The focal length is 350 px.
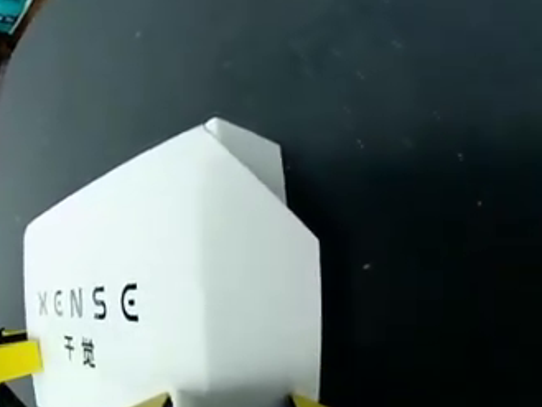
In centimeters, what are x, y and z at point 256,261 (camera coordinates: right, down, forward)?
(-0.5, 1.9, 11.3)

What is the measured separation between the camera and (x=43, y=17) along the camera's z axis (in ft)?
1.491

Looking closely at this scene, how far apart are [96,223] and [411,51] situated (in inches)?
6.14

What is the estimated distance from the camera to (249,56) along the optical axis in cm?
16.6

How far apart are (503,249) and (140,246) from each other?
130 millimetres

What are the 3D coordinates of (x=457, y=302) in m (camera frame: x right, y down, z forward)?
(0.064, 0.030, 0.101)

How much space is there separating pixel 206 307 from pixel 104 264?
65 millimetres

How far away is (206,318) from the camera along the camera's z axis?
10.1cm

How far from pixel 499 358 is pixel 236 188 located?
0.352 ft

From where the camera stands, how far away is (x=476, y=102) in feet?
0.346

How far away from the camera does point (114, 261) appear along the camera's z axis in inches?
5.24

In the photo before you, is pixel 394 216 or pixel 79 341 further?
pixel 79 341

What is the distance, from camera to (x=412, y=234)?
0.373 ft

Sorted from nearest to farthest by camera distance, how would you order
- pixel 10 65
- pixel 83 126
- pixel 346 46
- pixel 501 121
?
pixel 501 121 < pixel 346 46 < pixel 83 126 < pixel 10 65

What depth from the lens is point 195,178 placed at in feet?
0.369

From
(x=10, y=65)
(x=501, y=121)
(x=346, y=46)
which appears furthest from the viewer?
(x=10, y=65)

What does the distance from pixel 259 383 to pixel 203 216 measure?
0.059 meters

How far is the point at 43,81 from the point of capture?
0.364 m

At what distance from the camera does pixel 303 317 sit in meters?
0.118

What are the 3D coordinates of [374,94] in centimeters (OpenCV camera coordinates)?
(4.1, -4.4, 12.8)

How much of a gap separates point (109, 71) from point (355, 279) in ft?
0.810

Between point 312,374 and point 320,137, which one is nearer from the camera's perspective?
point 312,374
